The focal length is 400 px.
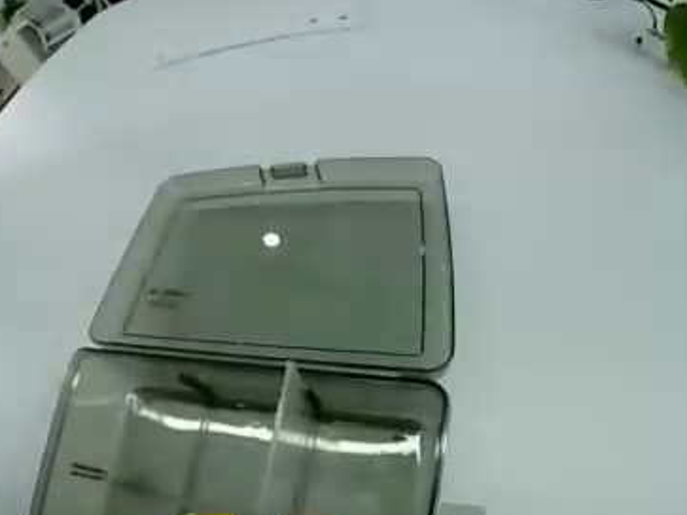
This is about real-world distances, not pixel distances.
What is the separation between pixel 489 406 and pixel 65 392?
193 mm

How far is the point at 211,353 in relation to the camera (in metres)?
0.15

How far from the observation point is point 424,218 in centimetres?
19.0

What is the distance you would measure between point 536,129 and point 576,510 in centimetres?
23.6

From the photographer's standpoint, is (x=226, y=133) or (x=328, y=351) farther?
(x=226, y=133)

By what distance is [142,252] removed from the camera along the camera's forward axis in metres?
0.20

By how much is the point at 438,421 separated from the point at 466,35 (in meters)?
0.38

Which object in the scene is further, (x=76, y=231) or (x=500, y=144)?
(x=76, y=231)

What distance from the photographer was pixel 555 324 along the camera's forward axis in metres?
0.18

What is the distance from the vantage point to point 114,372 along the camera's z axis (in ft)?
0.53

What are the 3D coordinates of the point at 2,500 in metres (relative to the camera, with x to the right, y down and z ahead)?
(-0.216, 0.148, 0.151)

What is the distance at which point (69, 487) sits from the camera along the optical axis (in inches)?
5.06

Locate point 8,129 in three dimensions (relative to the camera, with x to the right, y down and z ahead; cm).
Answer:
(-55.5, -26.7, 49.9)

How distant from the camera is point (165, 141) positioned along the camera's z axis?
318mm

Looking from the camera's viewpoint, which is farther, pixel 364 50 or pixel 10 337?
pixel 364 50

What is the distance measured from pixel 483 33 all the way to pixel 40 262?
470 millimetres

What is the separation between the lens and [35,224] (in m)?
0.30

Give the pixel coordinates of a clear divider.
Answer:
[277,426]
